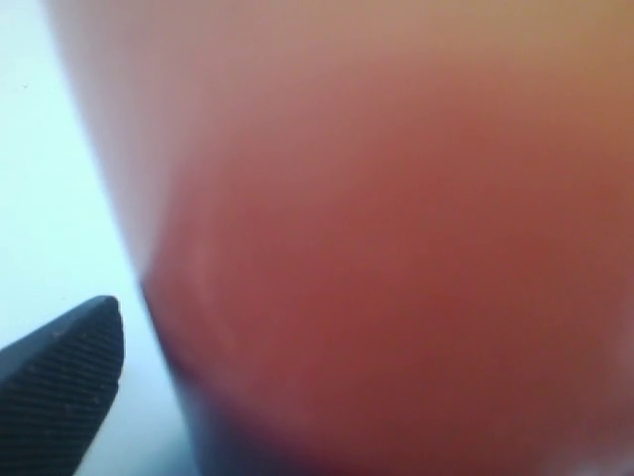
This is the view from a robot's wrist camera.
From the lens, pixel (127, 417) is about 5.1 inches away.
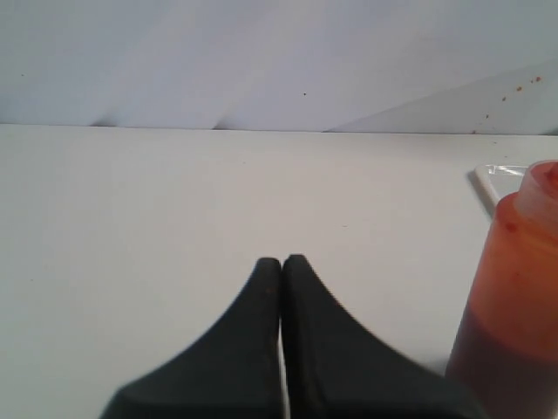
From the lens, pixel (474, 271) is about 17.1 inches away.
